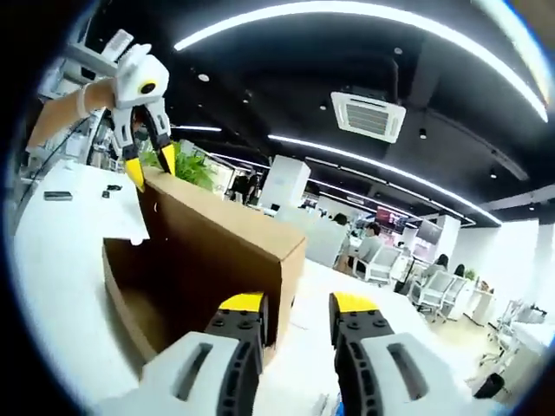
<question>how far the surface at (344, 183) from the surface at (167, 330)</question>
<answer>5.20 m.</answer>
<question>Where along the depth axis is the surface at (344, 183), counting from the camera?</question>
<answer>5.00 m.</answer>
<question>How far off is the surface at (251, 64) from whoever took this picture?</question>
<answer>1.92 m.</answer>
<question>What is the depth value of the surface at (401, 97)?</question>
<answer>1.66 m.</answer>
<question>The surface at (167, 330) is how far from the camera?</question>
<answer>0.19 m.</answer>
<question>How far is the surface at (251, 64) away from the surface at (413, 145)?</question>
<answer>2.88 m.</answer>
